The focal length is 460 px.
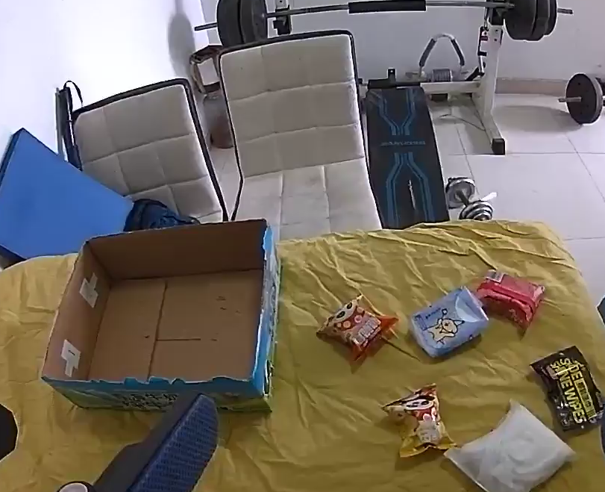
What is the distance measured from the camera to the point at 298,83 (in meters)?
1.235

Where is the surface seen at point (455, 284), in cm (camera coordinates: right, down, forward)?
(22.5, 5.8, 64.7)

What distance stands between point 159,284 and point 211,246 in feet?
0.439

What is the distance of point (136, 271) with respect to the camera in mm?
744

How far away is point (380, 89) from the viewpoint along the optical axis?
6.741 feet

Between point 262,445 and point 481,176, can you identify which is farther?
point 481,176

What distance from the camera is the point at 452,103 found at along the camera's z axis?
2260 mm

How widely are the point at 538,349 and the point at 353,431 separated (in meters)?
0.270

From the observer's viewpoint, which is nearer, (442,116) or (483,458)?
(483,458)

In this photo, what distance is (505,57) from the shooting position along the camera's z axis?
2106 mm

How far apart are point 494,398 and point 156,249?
0.541 m

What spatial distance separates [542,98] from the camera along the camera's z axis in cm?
218.7

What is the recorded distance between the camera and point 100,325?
0.712 m

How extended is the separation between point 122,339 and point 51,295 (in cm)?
23.2

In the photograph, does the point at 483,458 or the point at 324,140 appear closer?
the point at 483,458

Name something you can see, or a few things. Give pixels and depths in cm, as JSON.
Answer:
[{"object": "white pouch", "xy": [511, 462], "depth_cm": 42.4}, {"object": "yellow snack bag", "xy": [420, 419], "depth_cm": 49.3}, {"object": "empty cardboard box", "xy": [165, 331], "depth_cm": 68.4}, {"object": "orange snack bag", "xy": [356, 327], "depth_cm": 60.2}, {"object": "light blue pack", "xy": [448, 325], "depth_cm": 57.6}, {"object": "black packet", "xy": [570, 390], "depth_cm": 48.1}]

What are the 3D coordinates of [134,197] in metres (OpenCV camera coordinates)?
(-0.502, -0.140, 1.285)

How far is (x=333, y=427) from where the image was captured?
543mm
